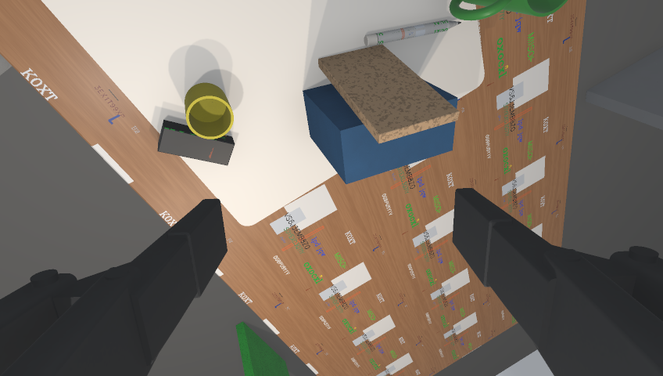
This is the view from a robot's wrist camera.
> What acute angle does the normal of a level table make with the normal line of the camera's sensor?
39°
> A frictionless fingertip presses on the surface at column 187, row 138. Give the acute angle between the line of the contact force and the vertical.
1°
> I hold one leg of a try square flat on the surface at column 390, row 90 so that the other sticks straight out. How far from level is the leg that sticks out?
11°
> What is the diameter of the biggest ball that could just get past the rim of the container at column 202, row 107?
3.8 centimeters
